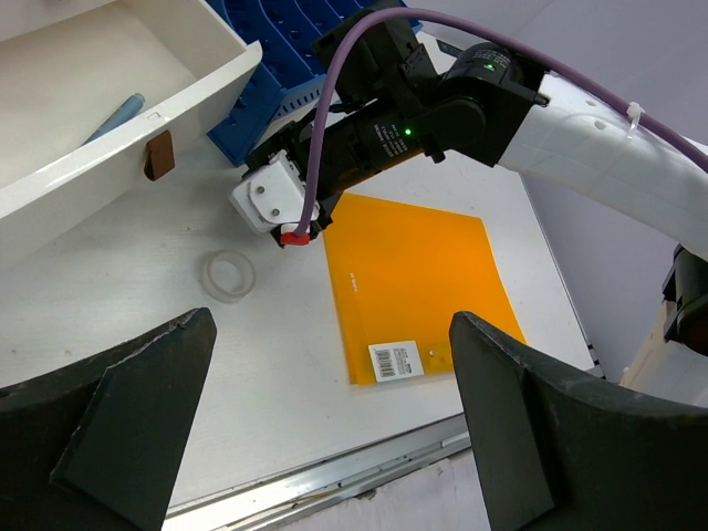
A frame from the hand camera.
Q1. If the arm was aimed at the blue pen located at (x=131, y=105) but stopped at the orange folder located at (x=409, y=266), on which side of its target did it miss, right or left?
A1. Right.

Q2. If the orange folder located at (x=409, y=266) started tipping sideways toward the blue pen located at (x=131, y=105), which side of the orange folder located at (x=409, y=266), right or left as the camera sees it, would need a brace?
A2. Left.

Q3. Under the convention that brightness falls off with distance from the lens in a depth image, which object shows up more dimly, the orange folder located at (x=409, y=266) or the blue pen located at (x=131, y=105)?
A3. The orange folder.

